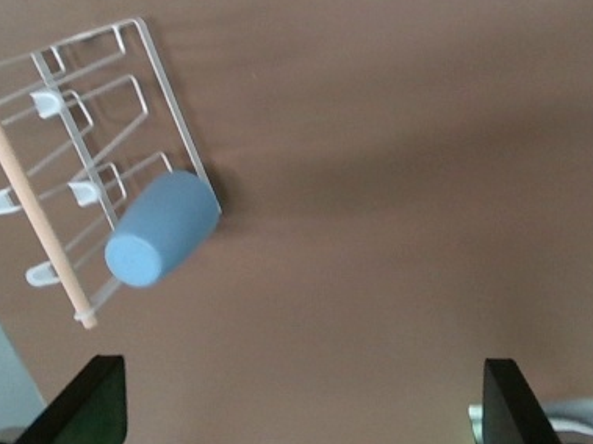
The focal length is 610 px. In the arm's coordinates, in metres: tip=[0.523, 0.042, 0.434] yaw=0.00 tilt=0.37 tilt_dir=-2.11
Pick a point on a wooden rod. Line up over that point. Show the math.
Wooden rod: at (17, 183)
Going straight down, the gripper lands at: (423, 25)
Gap right in the image: about -0.315 m
Gap up in the image: about -0.098 m
Image right, in the arm's axes = (cos(yaw), sin(yaw)) = (cos(0.00), sin(0.00)) = (1.000, 0.000)
Image up, in the arm's axes = (-sin(yaw), cos(yaw)) = (0.000, 1.000)
Move = gap right * image right + gap up * image up = -0.315 * (1.000, 0.000) + (-0.098) * (0.000, 1.000) = (-0.315, -0.098) m
Goal = tip + move = (0.523, 0.042) + (-0.315, -0.098) = (0.208, -0.056) m
Length of the move = sqrt((-0.315)^2 + (-0.098)^2) = 0.330 m
Lined up to begin with (within 0.02 m)? 0.330 >= 0.02, so no
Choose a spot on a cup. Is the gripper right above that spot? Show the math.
Cup: at (160, 232)
Going straight down, the gripper lands at: (423, 25)
Gap right in the image: about -0.216 m
Gap up in the image: about -0.157 m
Image right, in the arm's axes = (cos(yaw), sin(yaw)) = (cos(0.00), sin(0.00)) = (1.000, 0.000)
Image up, in the arm's axes = (-sin(yaw), cos(yaw)) = (0.000, 1.000)
Move = gap right * image right + gap up * image up = -0.216 * (1.000, 0.000) + (-0.157) * (0.000, 1.000) = (-0.216, -0.157) m
Goal = tip + move = (0.523, 0.042) + (-0.216, -0.157) = (0.307, -0.115) m
Length of the move = sqrt((-0.216)^2 + (-0.157)^2) = 0.267 m
Lined up (within 0.02 m)? 0.267 >= 0.02, so no
